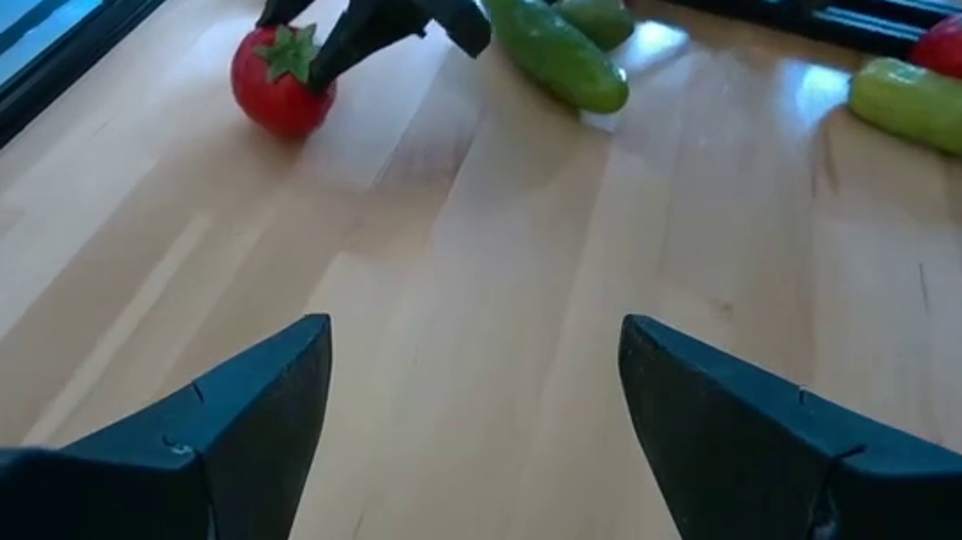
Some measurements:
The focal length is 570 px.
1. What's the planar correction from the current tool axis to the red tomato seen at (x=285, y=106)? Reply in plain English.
In the plane at right angles to the fingers, the tool must move to align with the red tomato seen at (x=285, y=106) by 10 cm to the left and 1 cm up.
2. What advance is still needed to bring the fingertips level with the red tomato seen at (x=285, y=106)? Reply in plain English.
Looking down the gripper's axis, the fingertips are behind the red tomato seen at (x=285, y=106) by 28 cm.
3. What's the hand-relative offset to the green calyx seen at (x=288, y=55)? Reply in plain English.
Expressed in the hand's own frame, the displacement to the green calyx seen at (x=288, y=55) is 10 cm to the left, 4 cm up and 28 cm forward.
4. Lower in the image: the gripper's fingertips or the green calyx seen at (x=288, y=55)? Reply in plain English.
In the image, the gripper's fingertips appear lower than the green calyx seen at (x=288, y=55).
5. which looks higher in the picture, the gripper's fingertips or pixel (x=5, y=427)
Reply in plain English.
The gripper's fingertips are higher in the picture.
